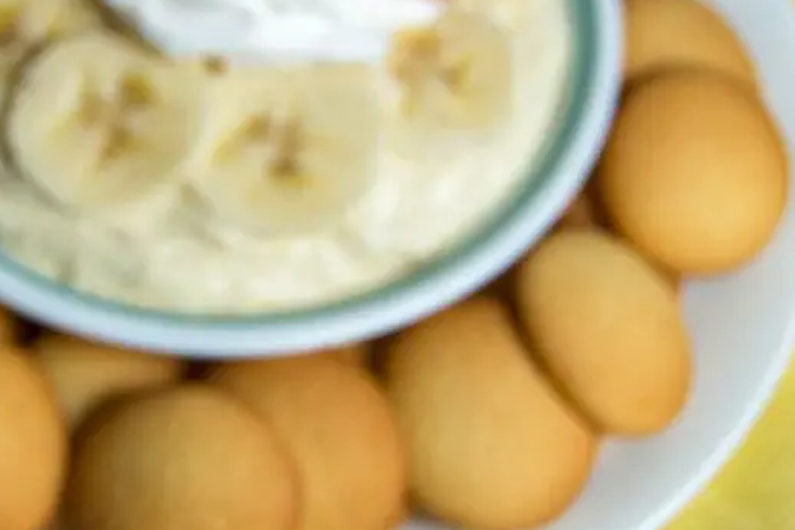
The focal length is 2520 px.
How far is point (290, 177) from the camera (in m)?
0.386
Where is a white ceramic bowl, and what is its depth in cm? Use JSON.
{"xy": [306, 324], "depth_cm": 38.3}
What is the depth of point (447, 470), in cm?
38.6
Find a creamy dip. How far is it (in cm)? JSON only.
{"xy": [188, 218], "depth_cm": 38.6}
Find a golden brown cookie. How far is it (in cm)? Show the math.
Pixel: (484, 423)
Endpoints: (428, 320), (539, 524)
Span in the image = sqrt((539 - 428)**2 + (524 - 320)**2) = 232 px
Physical span ~ 3.6 cm
Depth = focal length * physical span / span in the image = 2520 * 3.6 / 232 = 39.1 cm
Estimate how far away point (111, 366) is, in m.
0.394
